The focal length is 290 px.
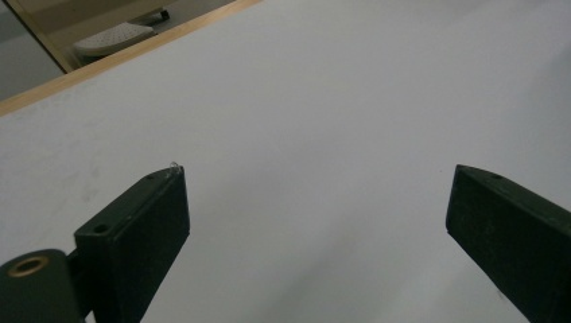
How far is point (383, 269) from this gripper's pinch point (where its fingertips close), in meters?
0.077

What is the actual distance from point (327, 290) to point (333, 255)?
0.019 metres

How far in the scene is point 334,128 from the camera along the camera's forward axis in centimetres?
22.7

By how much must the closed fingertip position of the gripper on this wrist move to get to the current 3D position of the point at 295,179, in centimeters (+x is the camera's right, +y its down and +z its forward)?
(-0.3, 0.5, 8.8)

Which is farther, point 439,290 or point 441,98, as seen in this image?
point 441,98

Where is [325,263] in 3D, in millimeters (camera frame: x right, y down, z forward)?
(22, 56, 162)

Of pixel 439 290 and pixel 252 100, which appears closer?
pixel 439 290

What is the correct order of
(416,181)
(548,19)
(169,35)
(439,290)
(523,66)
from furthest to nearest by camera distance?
(169,35), (548,19), (523,66), (416,181), (439,290)

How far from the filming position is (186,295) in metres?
0.161

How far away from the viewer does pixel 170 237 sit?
0.083m

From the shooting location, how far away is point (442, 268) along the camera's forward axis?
0.151m

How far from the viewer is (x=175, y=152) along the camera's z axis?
0.771 feet

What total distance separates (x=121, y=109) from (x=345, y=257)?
0.251m

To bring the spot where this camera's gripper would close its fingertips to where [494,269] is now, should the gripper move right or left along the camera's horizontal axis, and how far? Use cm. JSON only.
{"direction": "right", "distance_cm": 4.7}

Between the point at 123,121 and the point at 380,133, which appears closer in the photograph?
the point at 380,133

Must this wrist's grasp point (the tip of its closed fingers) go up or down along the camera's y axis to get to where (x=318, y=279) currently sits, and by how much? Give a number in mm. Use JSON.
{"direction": "down", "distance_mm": 56}

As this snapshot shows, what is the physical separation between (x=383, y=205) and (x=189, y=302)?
4.91 inches

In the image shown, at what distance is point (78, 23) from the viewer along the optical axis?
3.673 ft

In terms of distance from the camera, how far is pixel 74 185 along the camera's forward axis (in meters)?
0.228

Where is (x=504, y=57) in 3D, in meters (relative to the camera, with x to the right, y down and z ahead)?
(0.190, -0.091, 0.252)

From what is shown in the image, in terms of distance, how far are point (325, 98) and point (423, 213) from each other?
12.5cm

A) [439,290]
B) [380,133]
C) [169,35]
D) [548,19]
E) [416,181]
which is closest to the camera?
[439,290]

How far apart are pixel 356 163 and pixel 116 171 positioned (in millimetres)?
186

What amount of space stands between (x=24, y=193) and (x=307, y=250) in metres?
0.229

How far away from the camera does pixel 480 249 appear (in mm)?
84

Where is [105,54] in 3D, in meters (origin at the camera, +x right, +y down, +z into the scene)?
(-0.984, -0.585, 1.584)

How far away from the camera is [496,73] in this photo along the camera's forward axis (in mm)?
240
